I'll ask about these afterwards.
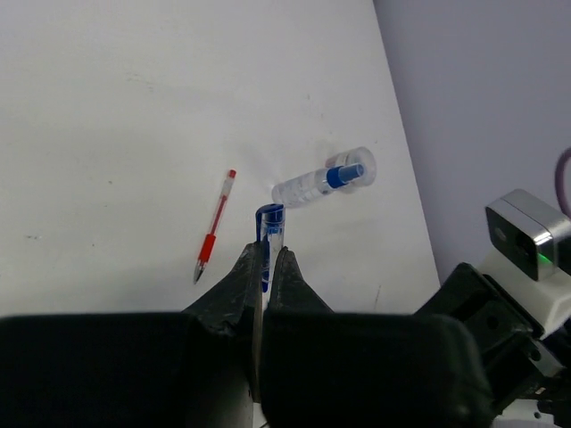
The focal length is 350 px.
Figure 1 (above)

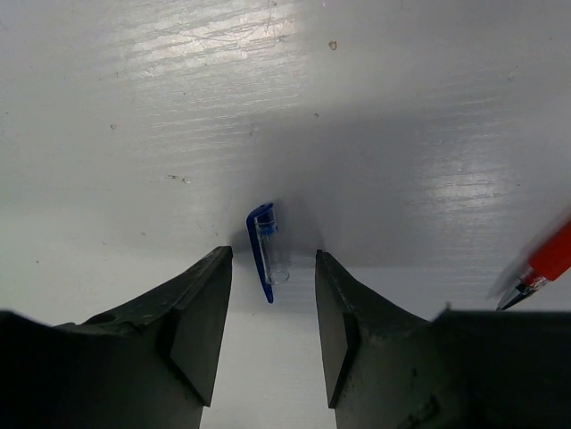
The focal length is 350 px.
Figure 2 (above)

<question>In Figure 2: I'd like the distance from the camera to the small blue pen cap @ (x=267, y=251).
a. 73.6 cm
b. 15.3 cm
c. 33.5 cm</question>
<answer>b.</answer>
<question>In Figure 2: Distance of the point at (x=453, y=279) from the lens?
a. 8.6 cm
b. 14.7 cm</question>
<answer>b.</answer>
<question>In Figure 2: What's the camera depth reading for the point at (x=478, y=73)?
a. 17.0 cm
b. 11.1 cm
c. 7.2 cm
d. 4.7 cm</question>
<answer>b.</answer>
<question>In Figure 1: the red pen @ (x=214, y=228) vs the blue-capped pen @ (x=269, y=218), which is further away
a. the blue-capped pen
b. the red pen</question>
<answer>b.</answer>
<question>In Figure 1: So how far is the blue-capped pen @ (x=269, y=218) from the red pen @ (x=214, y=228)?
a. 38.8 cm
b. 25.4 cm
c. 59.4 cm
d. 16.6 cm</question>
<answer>b.</answer>
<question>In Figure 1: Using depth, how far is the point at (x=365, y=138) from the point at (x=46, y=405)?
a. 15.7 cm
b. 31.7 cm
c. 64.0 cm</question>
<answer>c.</answer>
